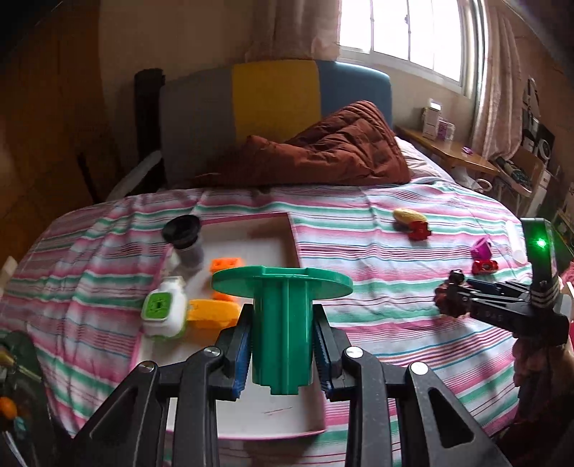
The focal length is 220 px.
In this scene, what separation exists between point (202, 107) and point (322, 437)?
3.639ft

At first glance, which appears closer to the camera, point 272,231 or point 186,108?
point 272,231

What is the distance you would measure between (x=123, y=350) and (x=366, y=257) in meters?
0.365

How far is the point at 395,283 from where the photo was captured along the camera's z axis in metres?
0.280

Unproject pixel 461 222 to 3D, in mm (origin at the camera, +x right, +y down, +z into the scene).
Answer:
(423, -68, 392)

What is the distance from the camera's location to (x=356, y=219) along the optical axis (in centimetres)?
38.7

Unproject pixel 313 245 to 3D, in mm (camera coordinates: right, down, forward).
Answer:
(47, -8, 332)

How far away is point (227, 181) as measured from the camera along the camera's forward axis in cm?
45.0

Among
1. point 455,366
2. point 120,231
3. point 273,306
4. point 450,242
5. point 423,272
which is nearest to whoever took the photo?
point 273,306

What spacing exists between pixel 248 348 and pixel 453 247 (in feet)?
1.414

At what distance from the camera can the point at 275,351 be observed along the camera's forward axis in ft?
0.277

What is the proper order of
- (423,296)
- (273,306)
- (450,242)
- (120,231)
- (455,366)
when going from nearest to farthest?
(273,306)
(455,366)
(423,296)
(450,242)
(120,231)

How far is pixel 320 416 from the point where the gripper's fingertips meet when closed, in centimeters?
12.6

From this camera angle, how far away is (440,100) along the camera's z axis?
956mm

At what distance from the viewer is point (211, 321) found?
21.6 cm

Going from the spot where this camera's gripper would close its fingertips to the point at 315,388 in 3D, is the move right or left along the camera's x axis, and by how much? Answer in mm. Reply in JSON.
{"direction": "right", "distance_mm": 33}

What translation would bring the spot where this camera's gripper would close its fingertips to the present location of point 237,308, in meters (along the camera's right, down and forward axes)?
(-0.047, 0.026, 0.094)

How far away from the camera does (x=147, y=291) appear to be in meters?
0.278

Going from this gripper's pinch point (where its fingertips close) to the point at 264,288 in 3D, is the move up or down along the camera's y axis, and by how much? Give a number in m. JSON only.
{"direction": "up", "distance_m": 0.019}

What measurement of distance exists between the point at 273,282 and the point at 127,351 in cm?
24.8

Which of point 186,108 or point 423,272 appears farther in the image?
point 186,108

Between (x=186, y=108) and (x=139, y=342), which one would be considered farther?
(x=186, y=108)

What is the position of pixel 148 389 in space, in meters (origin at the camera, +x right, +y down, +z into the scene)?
(-0.042, 0.044, 0.050)

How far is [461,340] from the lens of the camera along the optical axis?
20.1 cm

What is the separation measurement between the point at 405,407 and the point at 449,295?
23.1 centimetres

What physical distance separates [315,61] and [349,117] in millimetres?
462

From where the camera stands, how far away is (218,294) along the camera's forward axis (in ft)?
0.804
